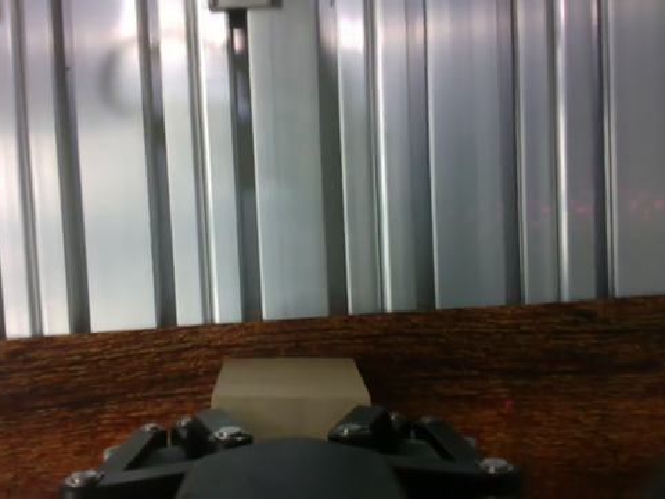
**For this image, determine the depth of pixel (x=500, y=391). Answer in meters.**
Around 0.291 meters.

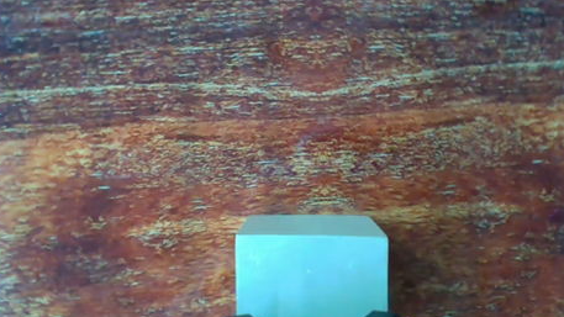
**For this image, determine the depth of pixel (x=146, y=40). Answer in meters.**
Around 0.270 meters.

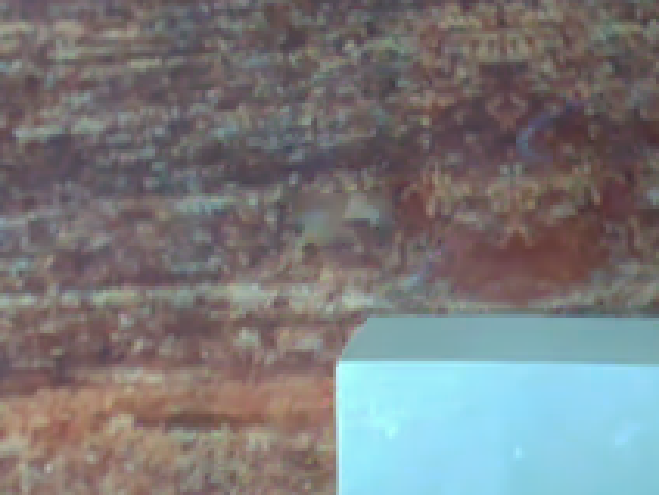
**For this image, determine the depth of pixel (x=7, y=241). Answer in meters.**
Around 0.281 meters.

